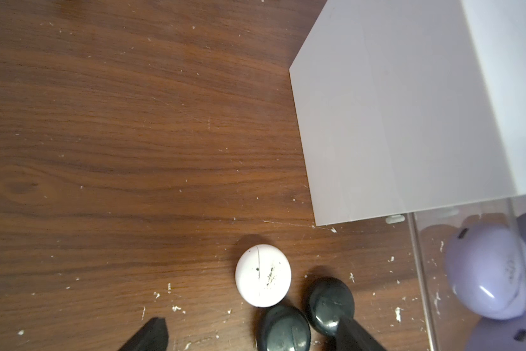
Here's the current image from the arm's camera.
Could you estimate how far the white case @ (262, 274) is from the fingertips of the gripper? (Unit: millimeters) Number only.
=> 85
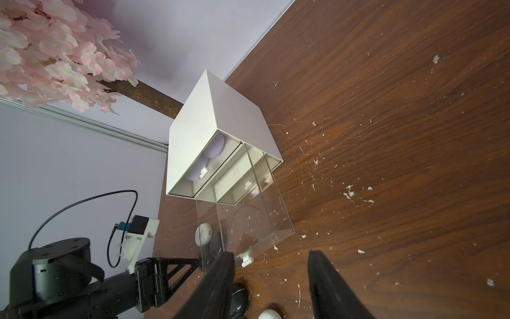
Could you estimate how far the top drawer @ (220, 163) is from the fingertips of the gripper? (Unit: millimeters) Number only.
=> 221
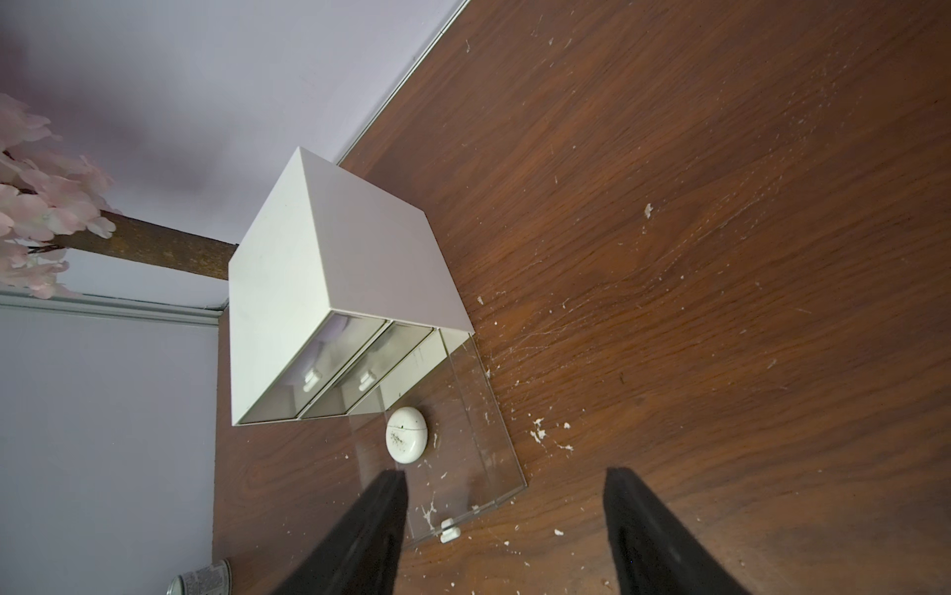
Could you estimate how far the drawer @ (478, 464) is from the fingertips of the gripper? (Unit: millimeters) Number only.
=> 226
